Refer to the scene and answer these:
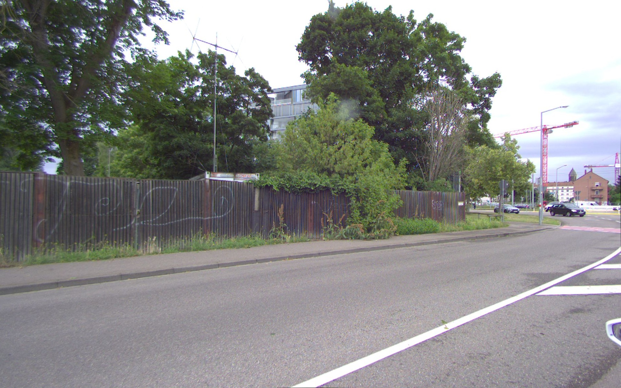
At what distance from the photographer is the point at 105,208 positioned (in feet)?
27.2

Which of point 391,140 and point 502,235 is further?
point 391,140

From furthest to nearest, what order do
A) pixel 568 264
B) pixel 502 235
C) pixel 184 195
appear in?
pixel 502 235 → pixel 184 195 → pixel 568 264

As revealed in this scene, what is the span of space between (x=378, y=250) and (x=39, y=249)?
29.1 ft

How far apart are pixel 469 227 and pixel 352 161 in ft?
24.7

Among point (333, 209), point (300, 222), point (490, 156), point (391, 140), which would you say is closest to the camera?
point (300, 222)

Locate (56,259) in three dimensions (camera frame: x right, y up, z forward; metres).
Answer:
(-6.00, -1.42, 7.45)

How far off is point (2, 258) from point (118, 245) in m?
2.22

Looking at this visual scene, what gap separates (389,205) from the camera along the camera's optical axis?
14.2m

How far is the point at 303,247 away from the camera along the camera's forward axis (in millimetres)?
9659

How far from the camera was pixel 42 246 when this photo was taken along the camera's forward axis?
7.63 meters

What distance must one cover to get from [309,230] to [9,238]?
823 centimetres

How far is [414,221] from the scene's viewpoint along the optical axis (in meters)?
15.0

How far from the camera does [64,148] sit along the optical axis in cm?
1509

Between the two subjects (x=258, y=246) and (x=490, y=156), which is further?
(x=490, y=156)

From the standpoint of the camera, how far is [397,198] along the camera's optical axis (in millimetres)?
13520

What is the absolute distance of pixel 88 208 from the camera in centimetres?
810

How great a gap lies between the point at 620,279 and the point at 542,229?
13.1 metres

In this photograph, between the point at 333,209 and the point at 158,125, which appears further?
the point at 158,125

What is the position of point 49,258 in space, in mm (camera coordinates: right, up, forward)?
(-6137, -1402, 7423)

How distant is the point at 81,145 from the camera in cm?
1808

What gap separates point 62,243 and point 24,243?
0.71 metres

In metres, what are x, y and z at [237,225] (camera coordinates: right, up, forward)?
(-2.50, -0.93, 10.53)
